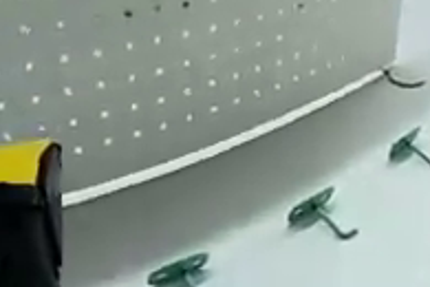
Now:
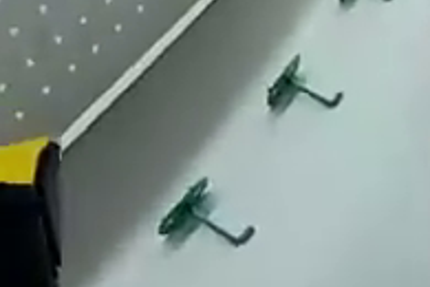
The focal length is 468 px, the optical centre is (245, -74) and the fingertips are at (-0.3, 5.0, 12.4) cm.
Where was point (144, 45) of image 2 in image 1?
[205, 141]
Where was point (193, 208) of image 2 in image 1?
[187, 274]
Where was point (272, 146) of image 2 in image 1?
[278, 255]
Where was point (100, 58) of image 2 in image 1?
[164, 136]
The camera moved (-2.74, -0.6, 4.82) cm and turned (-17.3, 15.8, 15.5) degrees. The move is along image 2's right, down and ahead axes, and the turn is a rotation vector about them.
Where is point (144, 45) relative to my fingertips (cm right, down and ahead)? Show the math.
Same point in image 1: (205, 141)
Lens distortion: too large to triangulate
Estimated depth: about 36.3 cm
Right of the camera: about -8.2 cm
Down from the camera: about 9.6 cm
Offset = (right, down, depth) - fingertips = (-8.2, 9.6, 36.3) - (-0.3, 5.0, 12.4) = (-7.9, 4.6, 23.9) cm
Would closing now pinch that exact spot? no
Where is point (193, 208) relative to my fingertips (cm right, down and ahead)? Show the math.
Same point in image 1: (187, 274)
Lens distortion: too large to triangulate
Estimated depth: about 23.8 cm
Right of the camera: about -3.0 cm
Down from the camera: about 16.5 cm
Offset = (right, down, depth) - fingertips = (-3.0, 16.5, 23.8) - (-0.3, 5.0, 12.4) = (-2.7, 11.5, 11.4) cm
Would closing now pinch that exact spot? no
